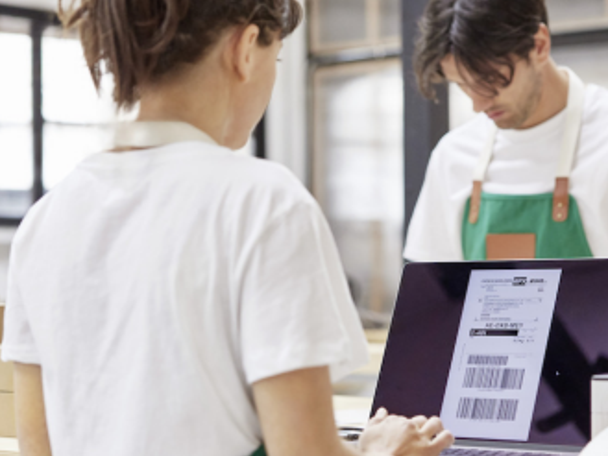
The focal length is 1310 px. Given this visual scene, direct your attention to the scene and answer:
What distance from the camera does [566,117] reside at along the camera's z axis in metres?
2.26

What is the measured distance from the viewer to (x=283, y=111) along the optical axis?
9.59 m

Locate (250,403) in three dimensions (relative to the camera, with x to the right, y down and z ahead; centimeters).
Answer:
(-5, 16, 118)

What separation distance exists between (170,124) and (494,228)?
1.17 meters

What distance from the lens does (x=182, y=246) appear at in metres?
1.15

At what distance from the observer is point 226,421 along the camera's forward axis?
1165 mm

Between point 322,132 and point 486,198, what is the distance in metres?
7.25

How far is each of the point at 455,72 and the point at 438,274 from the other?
0.69m

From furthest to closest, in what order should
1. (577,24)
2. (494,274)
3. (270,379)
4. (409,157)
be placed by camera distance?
(577,24) → (409,157) → (494,274) → (270,379)

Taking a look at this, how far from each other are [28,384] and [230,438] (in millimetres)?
251

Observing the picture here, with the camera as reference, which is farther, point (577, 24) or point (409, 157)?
point (577, 24)

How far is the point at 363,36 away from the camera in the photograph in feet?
30.5

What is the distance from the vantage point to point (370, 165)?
9.27m

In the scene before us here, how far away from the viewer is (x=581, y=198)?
7.25ft

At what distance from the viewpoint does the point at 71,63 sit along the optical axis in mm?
8658

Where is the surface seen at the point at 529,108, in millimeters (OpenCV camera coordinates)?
(390, -208, 2286)

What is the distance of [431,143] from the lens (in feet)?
8.78

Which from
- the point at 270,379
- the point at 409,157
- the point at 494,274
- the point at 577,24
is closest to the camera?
the point at 270,379

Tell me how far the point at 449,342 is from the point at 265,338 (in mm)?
540

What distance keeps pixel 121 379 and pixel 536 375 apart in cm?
57

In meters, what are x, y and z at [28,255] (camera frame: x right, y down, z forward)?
(-0.27, 0.03, 1.26)

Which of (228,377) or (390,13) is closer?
(228,377)

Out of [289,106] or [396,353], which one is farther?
[289,106]
